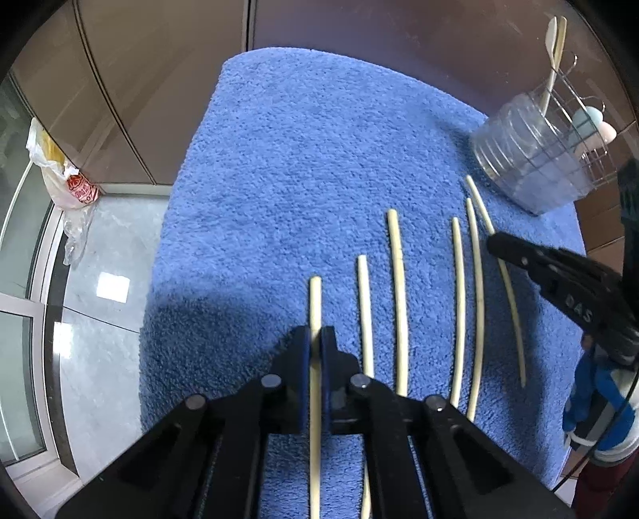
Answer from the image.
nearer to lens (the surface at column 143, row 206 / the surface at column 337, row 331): the surface at column 337, row 331
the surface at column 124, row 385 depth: 45.9 cm
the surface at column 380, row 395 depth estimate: 7.0 cm
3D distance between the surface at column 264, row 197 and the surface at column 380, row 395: 11.6 cm
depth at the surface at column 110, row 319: 48.5 cm
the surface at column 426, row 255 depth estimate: 14.6 cm
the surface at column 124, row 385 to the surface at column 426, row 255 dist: 75.0 cm
